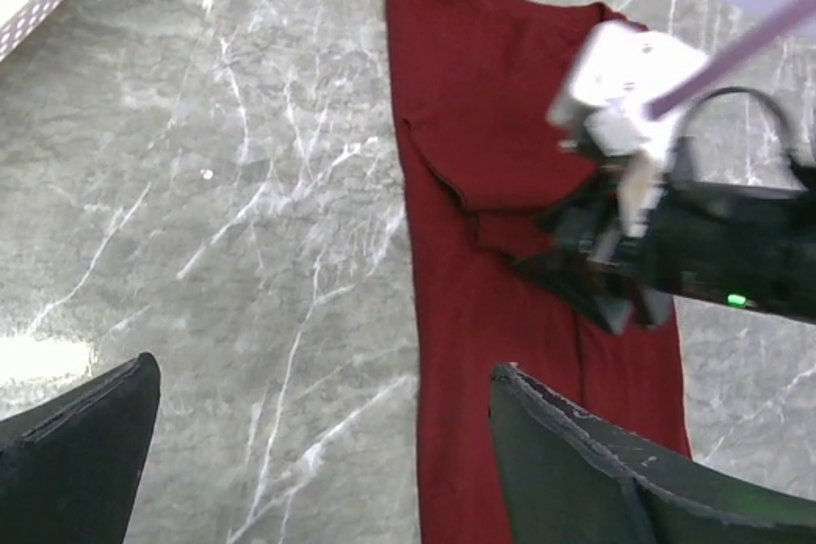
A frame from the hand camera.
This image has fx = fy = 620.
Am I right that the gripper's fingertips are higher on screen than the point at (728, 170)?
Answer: No.
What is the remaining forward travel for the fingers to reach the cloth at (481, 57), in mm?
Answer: That'd be 361 millimeters.
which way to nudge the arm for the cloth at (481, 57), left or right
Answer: Right, as far as I can tell.
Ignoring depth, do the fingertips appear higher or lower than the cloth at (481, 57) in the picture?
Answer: In the picture, the fingertips appear lower than the cloth at (481, 57).
